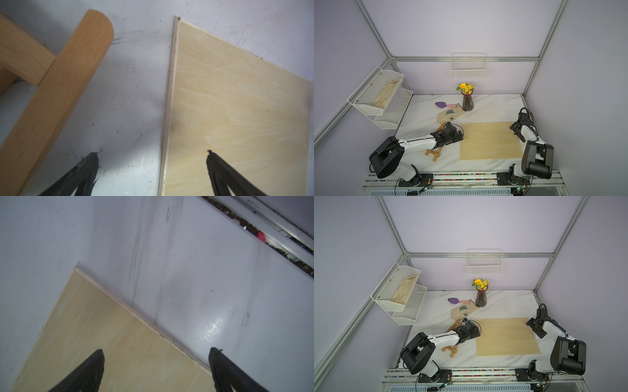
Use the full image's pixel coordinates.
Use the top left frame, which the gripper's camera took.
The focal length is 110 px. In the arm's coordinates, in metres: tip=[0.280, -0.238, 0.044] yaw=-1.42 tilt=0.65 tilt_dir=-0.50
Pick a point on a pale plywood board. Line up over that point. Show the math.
Pale plywood board: pixel (238, 110)
Where the gripper would land: (145, 147)
Error right in the image ~ 0.156 m
Error up in the image ~ 0.032 m
Image right, in the arm's axes = (cos(yaw), sin(yaw)) = (cos(-1.42), sin(-1.42)) = (0.150, -0.989)
Image up, in the arm's axes = (-sin(yaw), cos(yaw)) = (0.989, 0.150)
Move = error right * image right + error up * image up = 0.156 * (0.150, -0.989) + 0.032 * (0.989, 0.150) = (0.055, -0.149) m
Goal = tip + move = (0.280, -0.238) + (0.055, -0.149) = (0.335, -0.387) m
Distance to move = sqrt(0.055**2 + (-0.149)**2) = 0.159 m
Lined up to begin with (within 0.02 m)? 0.159 >= 0.02, so no
